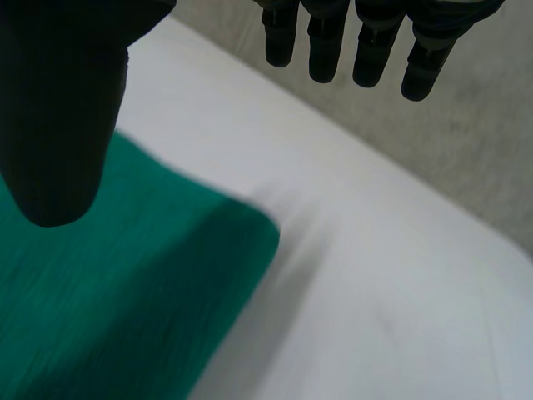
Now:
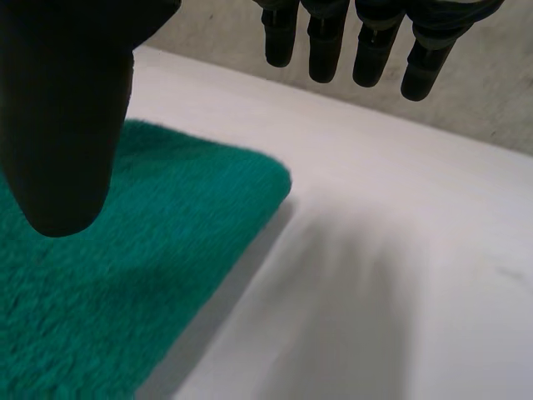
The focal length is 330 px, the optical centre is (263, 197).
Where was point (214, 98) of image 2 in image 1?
[151, 61]
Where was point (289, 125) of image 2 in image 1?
[225, 115]
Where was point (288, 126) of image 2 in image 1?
[224, 116]
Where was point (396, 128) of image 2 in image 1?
[331, 138]
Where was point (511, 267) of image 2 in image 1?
[386, 313]
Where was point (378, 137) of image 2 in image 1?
[310, 147]
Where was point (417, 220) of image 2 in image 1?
[321, 254]
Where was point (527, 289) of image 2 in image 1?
[391, 338]
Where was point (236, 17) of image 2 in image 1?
out of view
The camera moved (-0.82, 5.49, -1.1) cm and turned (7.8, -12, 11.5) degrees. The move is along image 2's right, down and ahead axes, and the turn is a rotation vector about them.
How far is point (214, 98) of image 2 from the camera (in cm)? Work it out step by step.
Same point in image 1: (151, 61)
Lens distortion: small
Corrected for the turn = (151, 61) rotated by (-7.8, 12, -11.5) degrees = (209, 132)
Disparity in y = 132 - 98 = 34 px
Pixels from centre = 132 - 197 = -65 px
Depth = (focal length * move down - pixels from centre * move ahead) / disparity = (330 * 5.49 - (-65) * (-1.1)) / 34 = (1811.7 - 71.5) / 34 = 1740.2 / 34 = 51.2 cm
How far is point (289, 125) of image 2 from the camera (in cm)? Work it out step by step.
Same point in image 1: (225, 115)
Lens distortion: small
Corrected for the turn = (225, 115) rotated by (-7.8, 12, -11.5) degrees = (283, 164)
Disparity in y = 164 - 125 = 39 px
Pixels from centre = 164 - 197 = -33 px
Depth = (focal length * move down - pixels from centre * move ahead) / disparity = (330 * 5.49 - (-33) * (-1.1)) / 39 = (1811.7 - 36.3) / 39 = 1775.4 / 39 = 45.5 cm
